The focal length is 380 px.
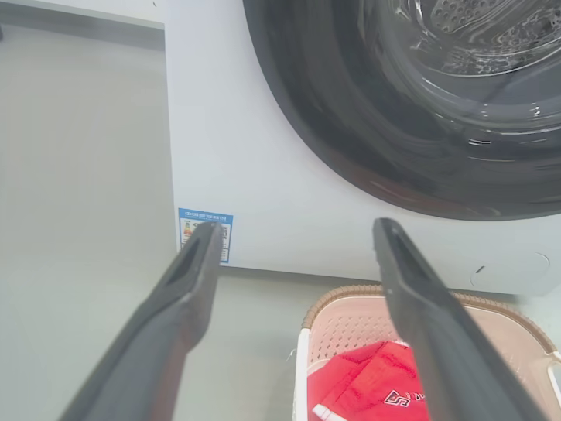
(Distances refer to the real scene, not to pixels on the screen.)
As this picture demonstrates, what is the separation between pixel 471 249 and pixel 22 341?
1.927 ft

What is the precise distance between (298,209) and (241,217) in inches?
2.82

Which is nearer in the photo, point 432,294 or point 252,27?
point 432,294

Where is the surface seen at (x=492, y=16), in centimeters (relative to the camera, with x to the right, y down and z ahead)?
(18.6, -17.0, 31.1)

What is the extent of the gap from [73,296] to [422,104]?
490 millimetres

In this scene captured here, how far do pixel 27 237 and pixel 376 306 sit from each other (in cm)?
50.5

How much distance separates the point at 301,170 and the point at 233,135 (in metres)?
0.082

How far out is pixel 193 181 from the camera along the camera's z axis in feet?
1.441

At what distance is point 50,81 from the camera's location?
33.34 inches

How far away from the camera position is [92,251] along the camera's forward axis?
56.6 centimetres

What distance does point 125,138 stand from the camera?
0.751 meters

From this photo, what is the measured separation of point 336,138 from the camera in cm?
34.5

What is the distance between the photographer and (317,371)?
46.1cm

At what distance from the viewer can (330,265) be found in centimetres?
53.9

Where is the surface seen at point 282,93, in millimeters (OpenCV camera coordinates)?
(3, -101, 324)

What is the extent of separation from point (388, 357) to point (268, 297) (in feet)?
0.618

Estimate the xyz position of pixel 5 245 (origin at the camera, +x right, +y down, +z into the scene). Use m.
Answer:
(-0.391, 0.050, 0.550)

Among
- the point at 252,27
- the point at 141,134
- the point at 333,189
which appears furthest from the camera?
the point at 141,134

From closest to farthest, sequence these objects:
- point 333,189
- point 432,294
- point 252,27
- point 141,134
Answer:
point 432,294, point 252,27, point 333,189, point 141,134

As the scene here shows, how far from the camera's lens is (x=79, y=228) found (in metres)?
0.590

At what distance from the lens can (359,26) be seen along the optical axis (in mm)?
289

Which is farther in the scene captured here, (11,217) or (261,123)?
(11,217)

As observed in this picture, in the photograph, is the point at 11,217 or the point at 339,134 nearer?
the point at 339,134
